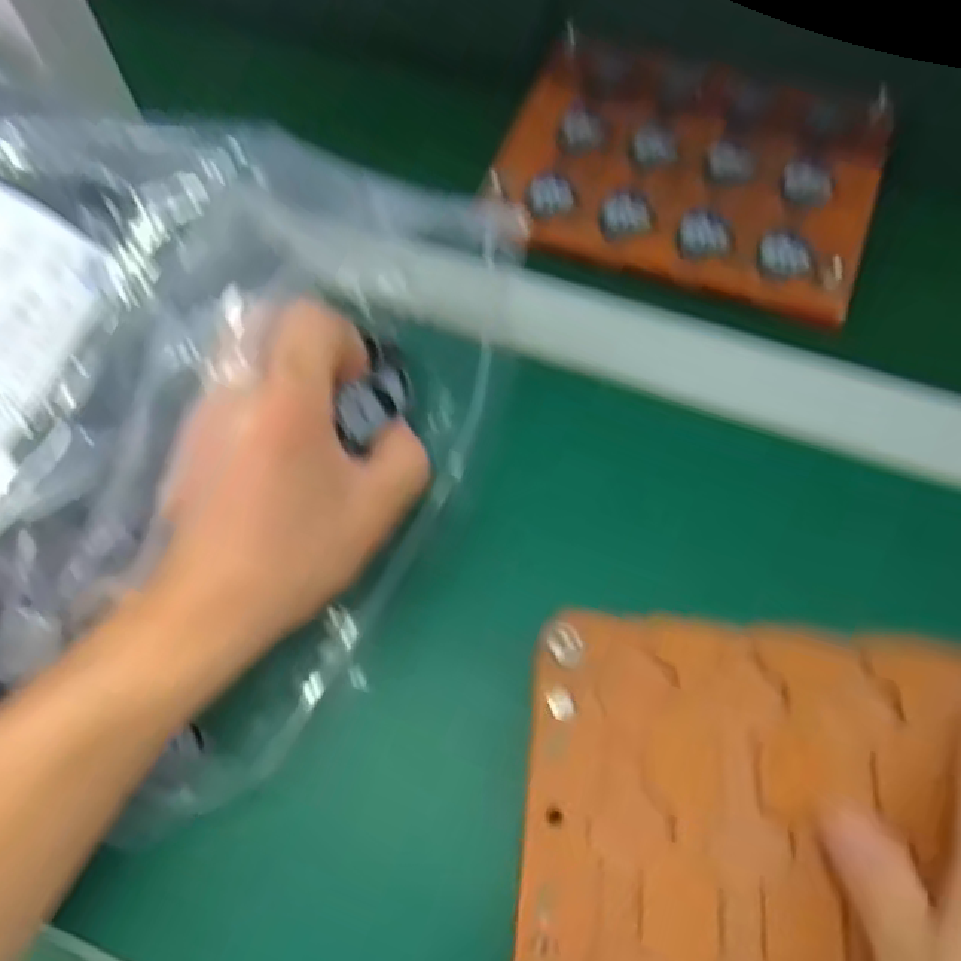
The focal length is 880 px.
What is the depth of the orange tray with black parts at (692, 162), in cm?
46.0
